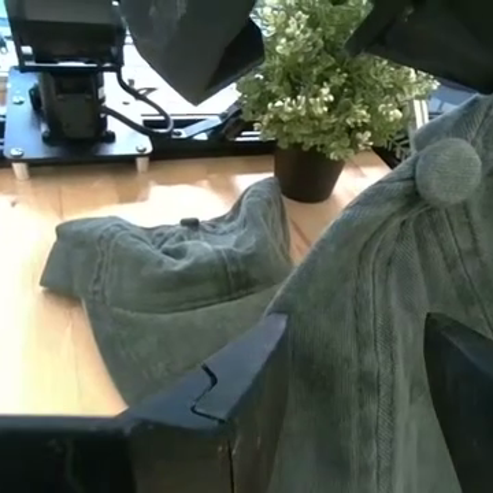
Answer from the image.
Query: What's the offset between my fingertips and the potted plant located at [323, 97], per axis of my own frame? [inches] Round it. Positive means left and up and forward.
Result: 0, 2, 10
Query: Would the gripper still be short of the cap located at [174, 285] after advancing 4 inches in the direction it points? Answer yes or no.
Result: yes
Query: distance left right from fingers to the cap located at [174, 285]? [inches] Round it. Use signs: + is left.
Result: 4
